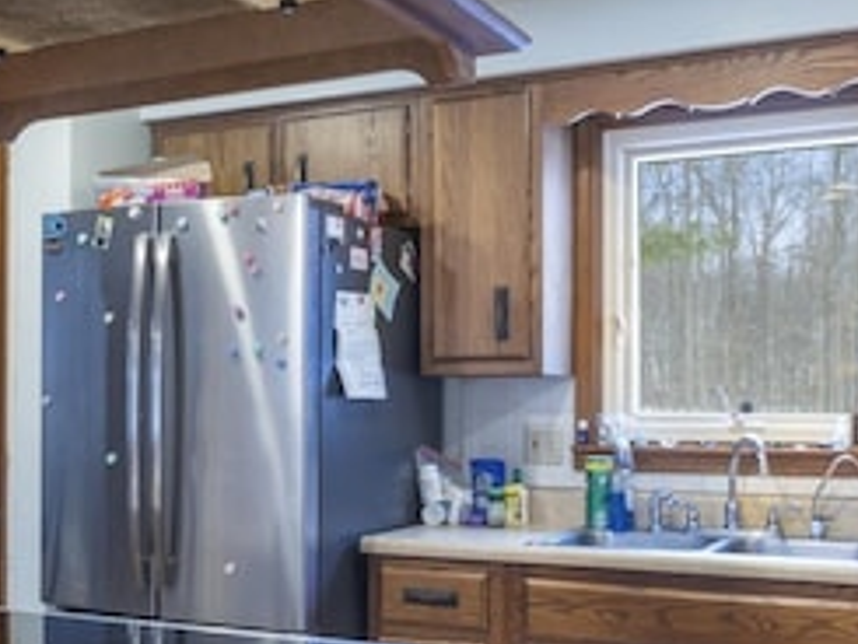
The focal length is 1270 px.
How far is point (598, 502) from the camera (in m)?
3.40
